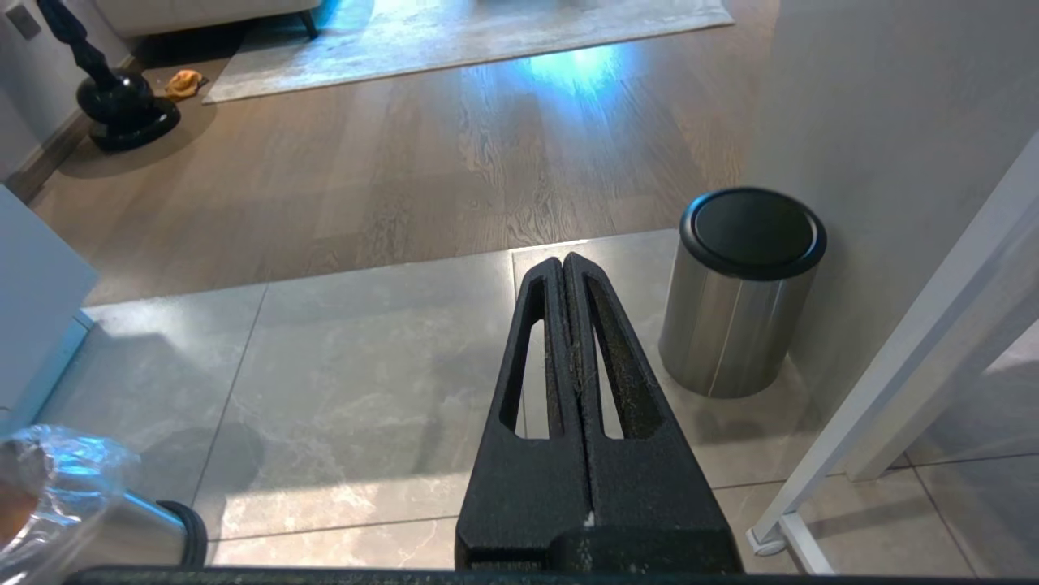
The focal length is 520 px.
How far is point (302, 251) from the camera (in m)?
1.289
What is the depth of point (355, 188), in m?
1.443
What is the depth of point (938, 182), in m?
0.547
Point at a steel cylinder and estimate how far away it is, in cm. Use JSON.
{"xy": [739, 293], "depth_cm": 72.0}
